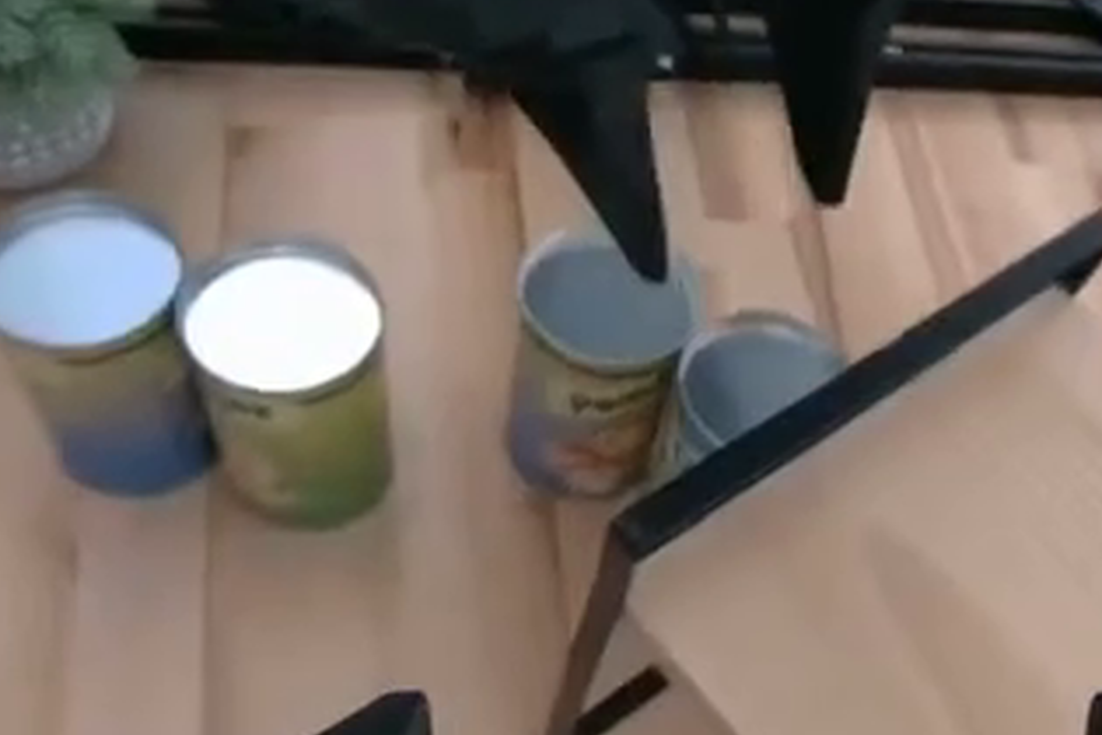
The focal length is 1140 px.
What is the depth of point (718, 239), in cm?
56.5
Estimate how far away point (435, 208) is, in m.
0.541
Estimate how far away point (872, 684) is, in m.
0.301
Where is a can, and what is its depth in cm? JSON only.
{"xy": [75, 281], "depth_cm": 37.5}
